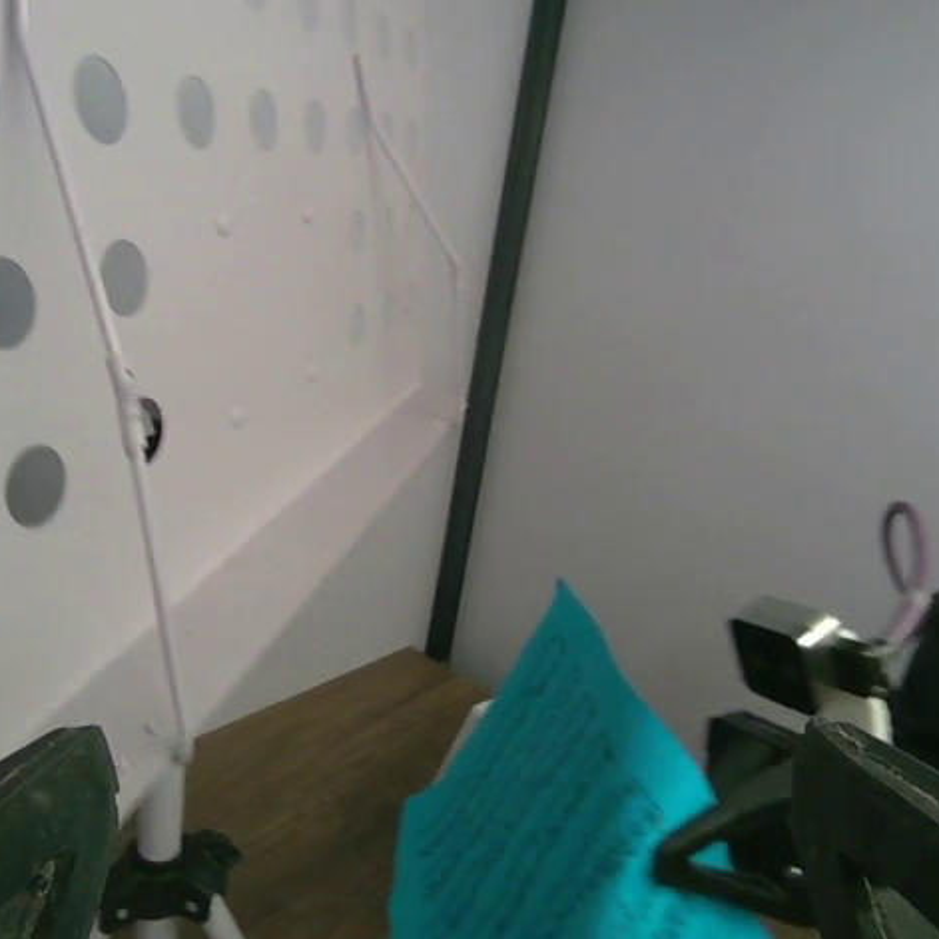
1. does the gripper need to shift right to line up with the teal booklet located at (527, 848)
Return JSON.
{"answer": true}
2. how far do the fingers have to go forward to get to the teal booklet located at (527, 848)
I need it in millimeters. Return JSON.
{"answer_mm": 190}
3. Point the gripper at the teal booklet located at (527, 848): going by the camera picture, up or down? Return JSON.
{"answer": "down"}
